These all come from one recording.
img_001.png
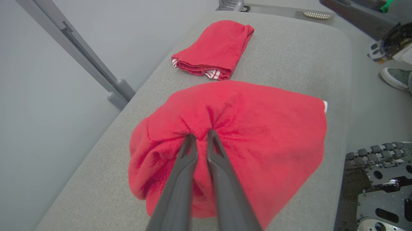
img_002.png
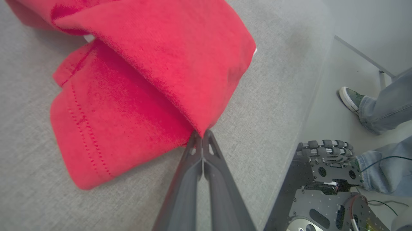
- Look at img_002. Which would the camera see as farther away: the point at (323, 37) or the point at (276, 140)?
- The point at (323, 37).
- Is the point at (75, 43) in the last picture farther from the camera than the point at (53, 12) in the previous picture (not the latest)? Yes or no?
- No.
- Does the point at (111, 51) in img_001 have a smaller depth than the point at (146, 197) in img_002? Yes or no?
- No.
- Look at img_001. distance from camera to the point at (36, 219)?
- ~51.2 centimetres.
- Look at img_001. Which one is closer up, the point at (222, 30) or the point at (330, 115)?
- The point at (330, 115).
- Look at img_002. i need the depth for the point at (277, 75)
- ~21.1 centimetres.
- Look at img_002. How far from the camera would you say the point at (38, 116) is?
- ~10.7 centimetres.
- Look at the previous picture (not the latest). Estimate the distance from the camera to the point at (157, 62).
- ~80.5 centimetres.
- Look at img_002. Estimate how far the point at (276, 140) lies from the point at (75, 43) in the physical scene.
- ~21.9 centimetres.
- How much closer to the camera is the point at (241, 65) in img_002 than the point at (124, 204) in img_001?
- 13.6 centimetres.
